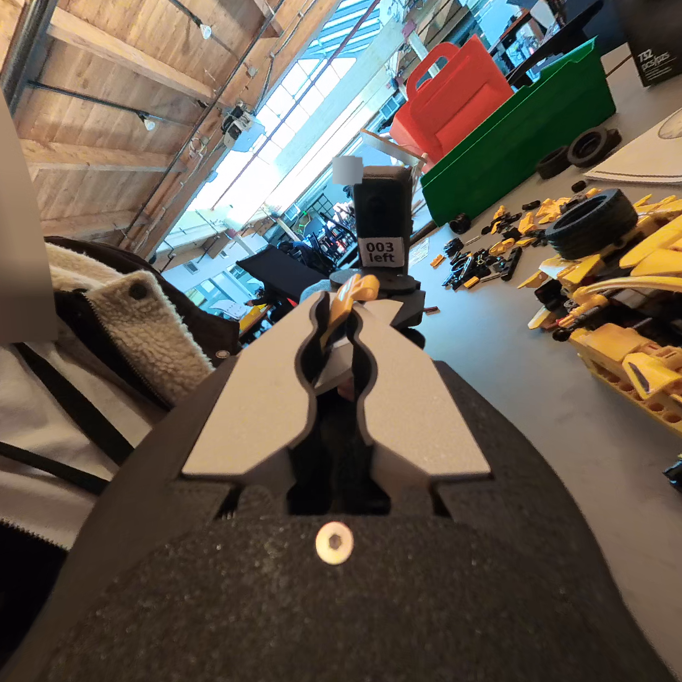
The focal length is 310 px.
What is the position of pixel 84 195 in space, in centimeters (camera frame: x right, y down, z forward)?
(-329.2, -187.0, 387.2)

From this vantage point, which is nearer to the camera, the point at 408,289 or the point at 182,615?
the point at 182,615

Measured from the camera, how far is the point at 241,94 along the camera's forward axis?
4415mm

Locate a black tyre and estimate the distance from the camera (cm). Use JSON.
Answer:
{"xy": [593, 226], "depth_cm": 18.1}

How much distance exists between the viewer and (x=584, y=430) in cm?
16.3

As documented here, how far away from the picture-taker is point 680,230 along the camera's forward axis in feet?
0.406

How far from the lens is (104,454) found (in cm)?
23.7

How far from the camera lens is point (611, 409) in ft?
0.530

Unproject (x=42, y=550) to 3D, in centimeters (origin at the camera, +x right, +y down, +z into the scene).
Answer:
(-16.3, 11.4, 17.2)

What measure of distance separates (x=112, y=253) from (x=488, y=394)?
398 mm

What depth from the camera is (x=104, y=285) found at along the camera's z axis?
0.268 meters

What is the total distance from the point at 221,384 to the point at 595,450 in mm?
176

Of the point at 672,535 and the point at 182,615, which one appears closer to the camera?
the point at 182,615

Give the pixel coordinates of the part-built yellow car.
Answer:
(628,321)

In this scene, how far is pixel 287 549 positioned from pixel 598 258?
0.730 feet

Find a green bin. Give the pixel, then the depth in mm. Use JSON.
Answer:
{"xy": [521, 143], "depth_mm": 473}

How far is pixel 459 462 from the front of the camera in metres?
0.067

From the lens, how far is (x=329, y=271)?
451.2cm

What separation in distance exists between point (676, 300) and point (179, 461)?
7.82 inches

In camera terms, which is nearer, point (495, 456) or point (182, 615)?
point (182, 615)
